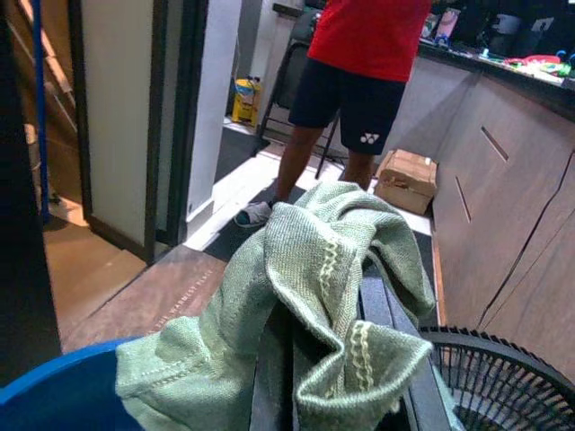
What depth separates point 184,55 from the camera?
3.250ft

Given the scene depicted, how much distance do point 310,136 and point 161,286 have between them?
723mm

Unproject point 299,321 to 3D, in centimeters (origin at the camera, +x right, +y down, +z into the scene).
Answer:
(0.3, 2.2, 7.2)

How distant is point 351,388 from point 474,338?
34.1 cm

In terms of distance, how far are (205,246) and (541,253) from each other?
1.00 metres

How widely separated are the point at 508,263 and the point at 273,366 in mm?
1036

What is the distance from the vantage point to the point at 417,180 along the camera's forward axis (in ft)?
6.12

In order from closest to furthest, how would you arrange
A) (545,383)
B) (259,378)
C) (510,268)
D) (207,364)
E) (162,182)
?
1. (259,378)
2. (207,364)
3. (545,383)
4. (510,268)
5. (162,182)

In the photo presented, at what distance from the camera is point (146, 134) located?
1006 mm

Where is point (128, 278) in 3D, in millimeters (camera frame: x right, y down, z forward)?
(-488, 208, 1123)

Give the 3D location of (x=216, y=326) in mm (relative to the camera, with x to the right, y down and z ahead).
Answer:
(-21, 35, 110)

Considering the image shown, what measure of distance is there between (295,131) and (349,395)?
52.00 inches

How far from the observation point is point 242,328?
0.10 meters

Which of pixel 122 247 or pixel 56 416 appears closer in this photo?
pixel 56 416

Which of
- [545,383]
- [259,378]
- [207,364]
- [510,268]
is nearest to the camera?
[259,378]

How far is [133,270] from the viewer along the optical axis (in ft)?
3.79

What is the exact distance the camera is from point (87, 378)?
34.2 cm

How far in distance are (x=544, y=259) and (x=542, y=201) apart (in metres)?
0.17

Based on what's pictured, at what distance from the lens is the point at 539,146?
3.234 feet

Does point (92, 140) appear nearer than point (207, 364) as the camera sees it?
No

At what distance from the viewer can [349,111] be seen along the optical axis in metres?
1.23

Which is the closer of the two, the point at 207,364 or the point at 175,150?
the point at 207,364

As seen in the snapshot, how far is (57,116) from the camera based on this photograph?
1.22m
